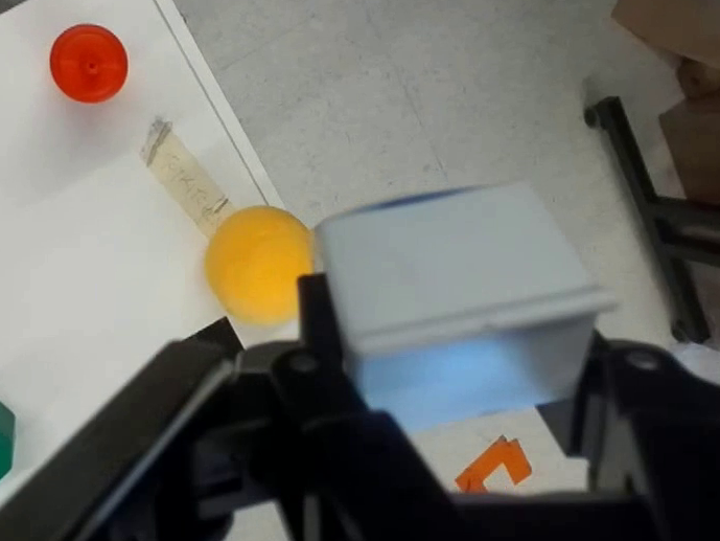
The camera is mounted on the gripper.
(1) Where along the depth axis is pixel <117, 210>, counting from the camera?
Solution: Depth: 17.1 in.
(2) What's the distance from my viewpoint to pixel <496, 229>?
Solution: Roughly 6.0 in from the viewpoint.
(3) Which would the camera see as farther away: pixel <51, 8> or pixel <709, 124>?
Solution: Looks like pixel <709, 124>.
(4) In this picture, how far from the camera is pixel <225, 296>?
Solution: It's roughly 16.5 in from the lens.
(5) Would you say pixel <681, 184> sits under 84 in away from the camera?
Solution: yes
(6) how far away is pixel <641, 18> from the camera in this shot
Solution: Depth: 58.2 in.
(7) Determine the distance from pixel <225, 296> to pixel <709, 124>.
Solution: Roughly 47.7 in.
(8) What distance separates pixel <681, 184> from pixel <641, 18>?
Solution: Around 13.0 in.
